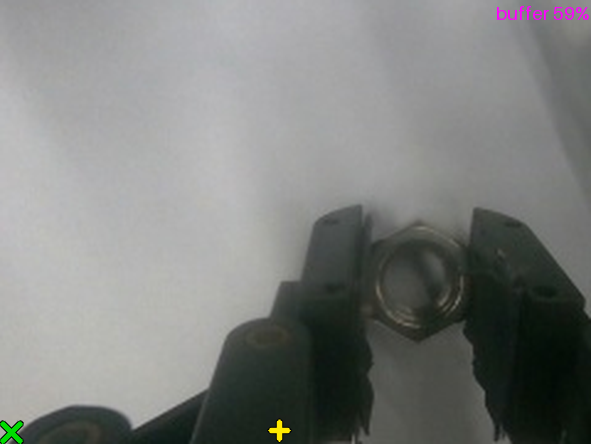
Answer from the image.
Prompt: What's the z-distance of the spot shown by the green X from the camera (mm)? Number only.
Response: 117

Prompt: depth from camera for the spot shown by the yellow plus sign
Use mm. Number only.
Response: 52

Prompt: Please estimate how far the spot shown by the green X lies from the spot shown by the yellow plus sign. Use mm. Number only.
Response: 90

